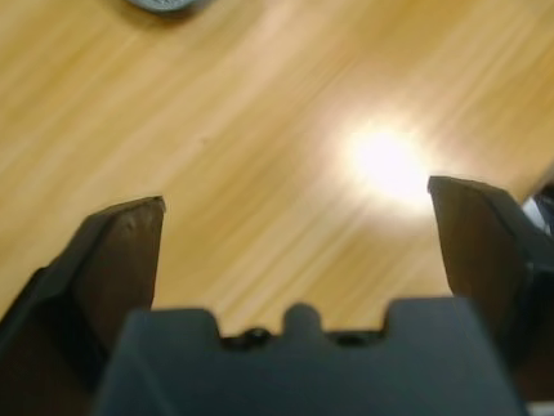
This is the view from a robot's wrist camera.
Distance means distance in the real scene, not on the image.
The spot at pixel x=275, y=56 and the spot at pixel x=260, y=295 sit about 0.182 metres from each other.
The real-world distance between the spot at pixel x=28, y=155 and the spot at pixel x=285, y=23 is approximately 0.210 metres.
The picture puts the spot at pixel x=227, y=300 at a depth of 0.285 metres.
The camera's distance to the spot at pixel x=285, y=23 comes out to 0.296 metres.
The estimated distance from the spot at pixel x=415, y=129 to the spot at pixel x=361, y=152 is 0.048 metres.
